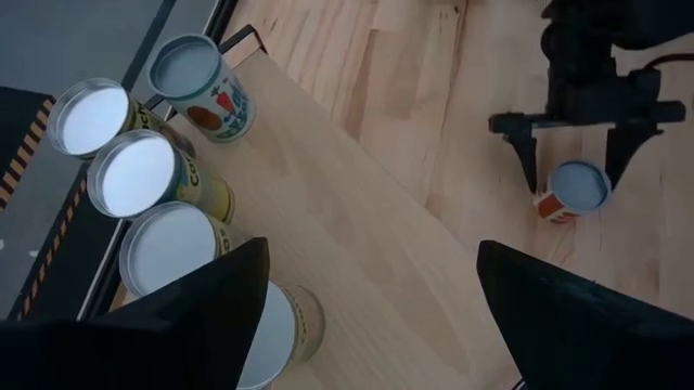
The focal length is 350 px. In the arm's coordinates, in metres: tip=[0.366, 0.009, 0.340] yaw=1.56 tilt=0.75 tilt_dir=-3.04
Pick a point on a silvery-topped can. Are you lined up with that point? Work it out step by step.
Silvery-topped can: pixel (191, 77)
Spot straight below the gripper: (388, 311)
Error right in the picture ≈ -0.154 m
Error up in the picture ≈ 0.180 m
Picture right, in the arm's axes = (cos(yaw), sin(yaw)) = (cos(1.56), sin(1.56)) = (0.011, 1.000)
Picture up, in the arm's axes = (-sin(yaw), cos(yaw)) = (-1.000, 0.011)
Move = error right × picture right + error up × picture up = -0.154 × (0.011, 1.000) + 0.180 × (-1.000, 0.011) = (-0.182, -0.152) m
Goal = tip + move = (0.366, 0.009) + (-0.182, -0.152) = (0.184, -0.143) m
Length of the move = √((-0.182)² + (-0.152)²) = 0.237 m
Lined up (within 0.02 m)? 0.237 ≥ 0.02, so no
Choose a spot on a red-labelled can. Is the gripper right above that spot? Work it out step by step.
Red-labelled can: pixel (575, 193)
Spot straight below the gripper: (388, 311)
Error right in the picture ≈ 0.217 m
Error up in the picture ≈ 0.131 m
Picture right, in the arm's axes = (cos(yaw), sin(yaw)) = (cos(1.56), sin(1.56)) = (0.011, 1.000)
Picture up, in the arm's axes = (-sin(yaw), cos(yaw)) = (-1.000, 0.011)
Move = error right × picture right + error up × picture up = 0.217 × (0.011, 1.000) + 0.131 × (-1.000, 0.011) = (-0.129, 0.218) m
Goal = tip + move = (0.366, 0.009) + (-0.129, 0.218) = (0.237, 0.227) m
Length of the move = √((-0.129)² + 0.218²) = 0.253 m
Lined up (within 0.02 m)? 0.253 ≥ 0.02, so no
